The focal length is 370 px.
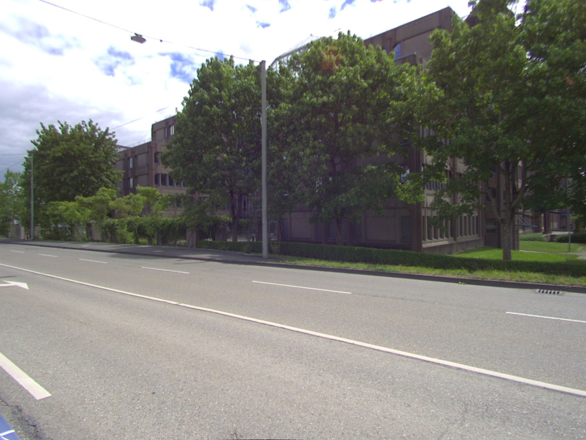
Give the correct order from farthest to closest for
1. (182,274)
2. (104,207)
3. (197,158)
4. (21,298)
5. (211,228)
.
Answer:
(104,207), (211,228), (197,158), (182,274), (21,298)

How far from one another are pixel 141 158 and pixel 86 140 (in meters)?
8.07

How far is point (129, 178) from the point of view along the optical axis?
177 ft

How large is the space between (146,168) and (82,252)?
1124 inches

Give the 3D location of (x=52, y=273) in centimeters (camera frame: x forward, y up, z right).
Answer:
(1218, -181, -836)

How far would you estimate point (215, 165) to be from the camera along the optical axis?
21433mm

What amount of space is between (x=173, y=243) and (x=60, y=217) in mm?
17342

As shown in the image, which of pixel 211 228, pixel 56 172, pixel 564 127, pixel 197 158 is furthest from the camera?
pixel 56 172

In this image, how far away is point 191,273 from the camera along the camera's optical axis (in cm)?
1202

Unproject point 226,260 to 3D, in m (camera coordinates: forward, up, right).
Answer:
(16.19, -1.76, -3.00)

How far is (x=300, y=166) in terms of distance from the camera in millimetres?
16891

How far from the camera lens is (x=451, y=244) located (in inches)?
1186

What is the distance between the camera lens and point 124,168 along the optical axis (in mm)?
54817

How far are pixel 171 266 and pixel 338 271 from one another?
274 inches

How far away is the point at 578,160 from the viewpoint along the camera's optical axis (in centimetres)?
1367

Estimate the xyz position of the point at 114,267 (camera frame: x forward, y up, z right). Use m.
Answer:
(14.17, -1.85, -7.15)

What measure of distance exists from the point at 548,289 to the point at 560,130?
22.3 feet

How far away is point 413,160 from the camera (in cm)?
2570

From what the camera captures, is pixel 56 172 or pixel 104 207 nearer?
pixel 104 207

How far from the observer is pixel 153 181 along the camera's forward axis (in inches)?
1967

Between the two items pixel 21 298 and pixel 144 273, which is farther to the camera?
pixel 144 273

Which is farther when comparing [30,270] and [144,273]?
[30,270]

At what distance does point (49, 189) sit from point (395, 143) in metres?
41.9
